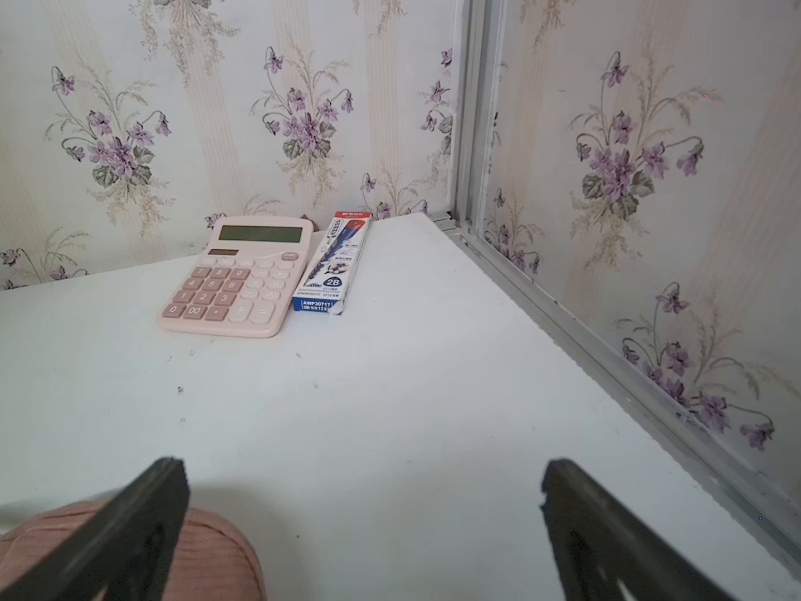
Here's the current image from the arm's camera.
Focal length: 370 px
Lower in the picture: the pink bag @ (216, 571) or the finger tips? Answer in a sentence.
The pink bag @ (216, 571) is lower in the picture.
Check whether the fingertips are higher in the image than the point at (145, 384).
No.
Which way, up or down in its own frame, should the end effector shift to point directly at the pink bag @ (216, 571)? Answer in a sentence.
Move the gripper down.
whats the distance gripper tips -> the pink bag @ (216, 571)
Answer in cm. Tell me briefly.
11.8cm in a straight line.
